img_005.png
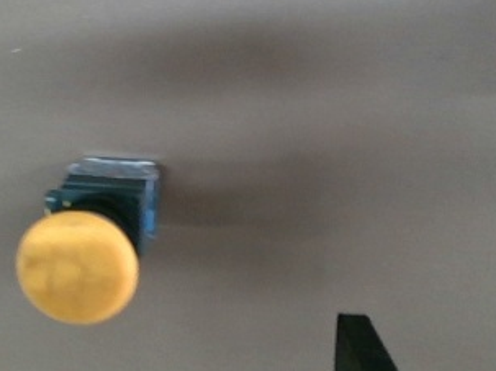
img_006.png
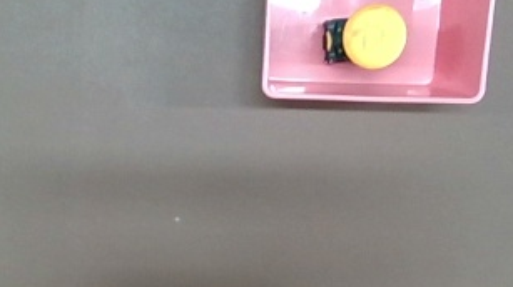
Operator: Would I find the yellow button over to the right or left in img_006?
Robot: right
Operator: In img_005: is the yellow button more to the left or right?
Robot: left
